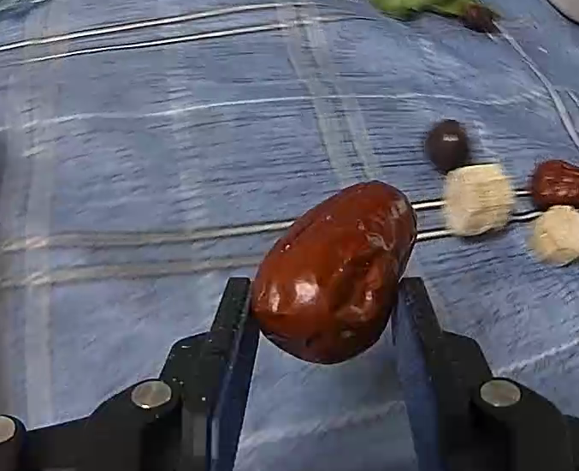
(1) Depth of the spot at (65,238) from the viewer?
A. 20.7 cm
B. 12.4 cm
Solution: A.
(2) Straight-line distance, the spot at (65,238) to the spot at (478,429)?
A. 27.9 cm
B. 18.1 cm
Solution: B.
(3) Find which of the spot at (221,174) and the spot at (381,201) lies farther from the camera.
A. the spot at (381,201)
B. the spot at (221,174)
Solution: B.
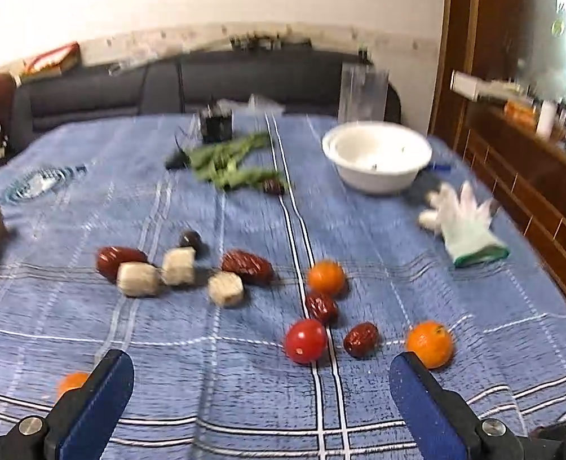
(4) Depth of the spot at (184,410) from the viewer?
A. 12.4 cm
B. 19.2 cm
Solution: B.
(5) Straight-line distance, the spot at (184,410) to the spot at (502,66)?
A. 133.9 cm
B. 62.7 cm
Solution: A.
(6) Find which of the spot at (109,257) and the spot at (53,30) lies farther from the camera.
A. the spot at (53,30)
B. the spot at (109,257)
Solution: A.
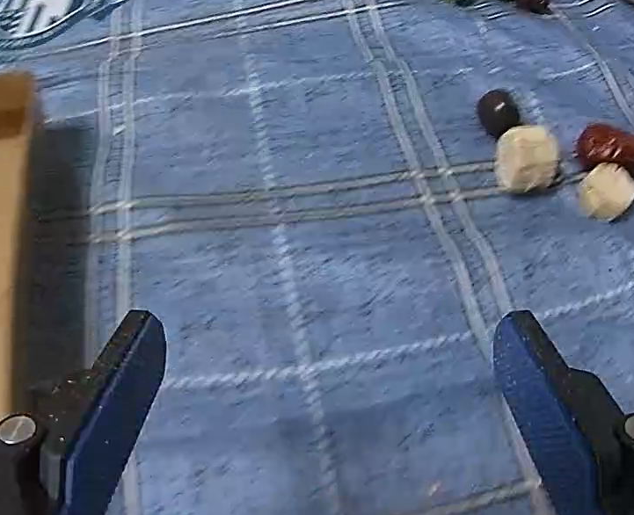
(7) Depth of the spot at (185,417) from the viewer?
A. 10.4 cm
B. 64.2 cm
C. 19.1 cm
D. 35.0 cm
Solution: C.
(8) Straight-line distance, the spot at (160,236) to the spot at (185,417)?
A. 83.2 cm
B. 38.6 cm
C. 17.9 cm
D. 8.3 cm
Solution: D.
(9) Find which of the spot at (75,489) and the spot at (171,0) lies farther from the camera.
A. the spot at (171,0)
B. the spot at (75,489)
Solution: A.
